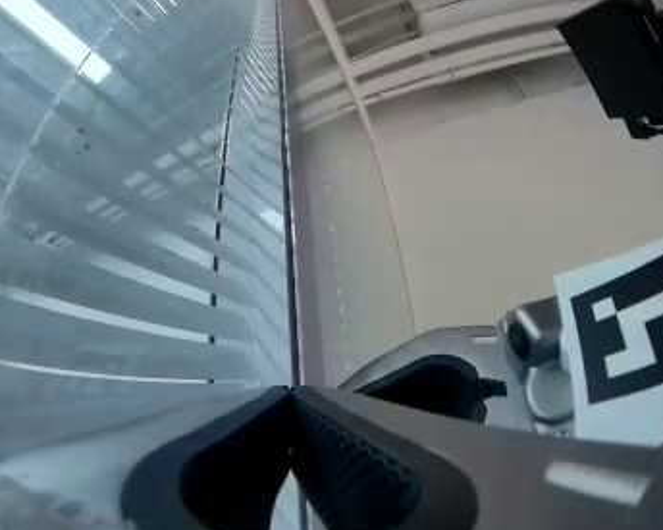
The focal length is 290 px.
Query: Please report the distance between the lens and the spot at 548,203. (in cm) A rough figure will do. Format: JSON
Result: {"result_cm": 136}
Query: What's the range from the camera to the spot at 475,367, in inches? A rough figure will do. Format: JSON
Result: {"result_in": 6}
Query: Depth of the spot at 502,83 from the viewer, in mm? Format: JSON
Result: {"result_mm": 1615}
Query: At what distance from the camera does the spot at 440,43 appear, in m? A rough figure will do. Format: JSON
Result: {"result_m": 1.25}
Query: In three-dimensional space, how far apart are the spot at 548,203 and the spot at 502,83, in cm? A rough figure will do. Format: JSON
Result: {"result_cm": 89}
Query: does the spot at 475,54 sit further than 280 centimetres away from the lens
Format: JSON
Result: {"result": false}
